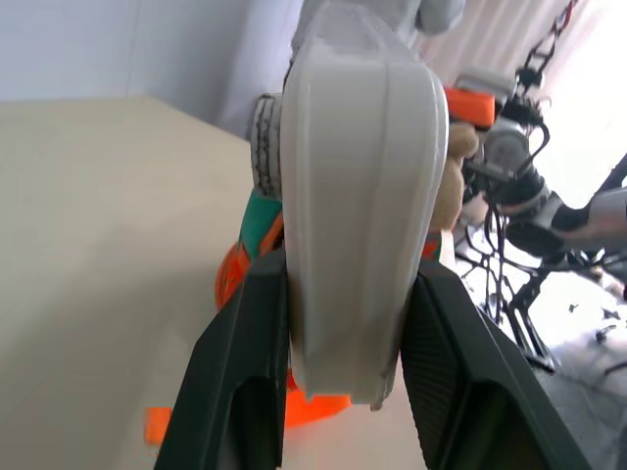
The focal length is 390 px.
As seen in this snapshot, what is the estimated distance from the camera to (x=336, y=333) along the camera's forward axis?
0.078 meters

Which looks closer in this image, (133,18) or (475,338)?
(475,338)

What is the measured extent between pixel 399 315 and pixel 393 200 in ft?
0.081

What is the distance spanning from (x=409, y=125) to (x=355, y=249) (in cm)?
2.3

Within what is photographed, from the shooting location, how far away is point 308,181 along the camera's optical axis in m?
0.064

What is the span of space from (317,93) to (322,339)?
0.047 m

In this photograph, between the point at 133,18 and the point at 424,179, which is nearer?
the point at 424,179

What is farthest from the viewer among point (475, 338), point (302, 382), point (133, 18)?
point (133, 18)

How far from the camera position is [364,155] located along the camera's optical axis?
0.206 ft

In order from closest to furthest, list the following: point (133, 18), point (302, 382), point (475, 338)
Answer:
point (475, 338) → point (302, 382) → point (133, 18)

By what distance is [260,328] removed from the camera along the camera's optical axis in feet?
0.203

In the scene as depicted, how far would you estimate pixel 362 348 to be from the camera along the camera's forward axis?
0.080 metres

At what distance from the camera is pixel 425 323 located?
0.224 feet

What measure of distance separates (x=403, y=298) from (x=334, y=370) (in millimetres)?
24

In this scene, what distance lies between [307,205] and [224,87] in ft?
3.134

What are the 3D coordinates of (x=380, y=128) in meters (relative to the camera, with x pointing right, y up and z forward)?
(0.011, 0.017, 0.062)

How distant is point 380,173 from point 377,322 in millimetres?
30

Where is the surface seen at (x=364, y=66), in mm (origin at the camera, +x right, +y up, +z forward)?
(9, 28, 64)

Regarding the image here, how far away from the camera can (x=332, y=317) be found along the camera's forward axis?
2.98 inches

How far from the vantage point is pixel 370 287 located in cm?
7.2

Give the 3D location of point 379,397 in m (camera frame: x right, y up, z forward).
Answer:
(0.015, -0.037, 0.089)

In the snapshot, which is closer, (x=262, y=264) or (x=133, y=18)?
(x=262, y=264)

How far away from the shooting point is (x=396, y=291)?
0.073 metres
